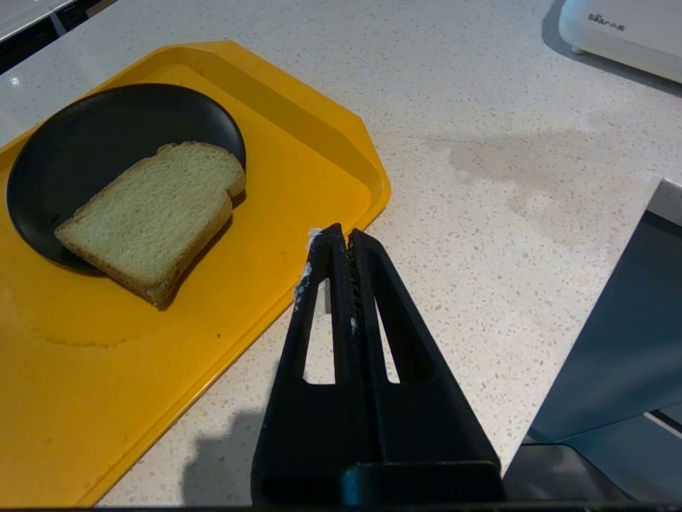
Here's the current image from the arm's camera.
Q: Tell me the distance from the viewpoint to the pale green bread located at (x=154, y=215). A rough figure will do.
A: 35 centimetres
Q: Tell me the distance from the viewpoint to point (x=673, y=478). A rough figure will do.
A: 84 centimetres
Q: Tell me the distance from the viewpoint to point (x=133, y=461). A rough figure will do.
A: 28 centimetres
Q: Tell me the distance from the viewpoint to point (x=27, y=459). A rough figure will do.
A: 29 centimetres
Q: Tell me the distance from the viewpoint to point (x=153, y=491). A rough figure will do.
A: 29 centimetres
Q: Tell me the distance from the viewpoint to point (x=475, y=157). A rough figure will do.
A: 44 centimetres
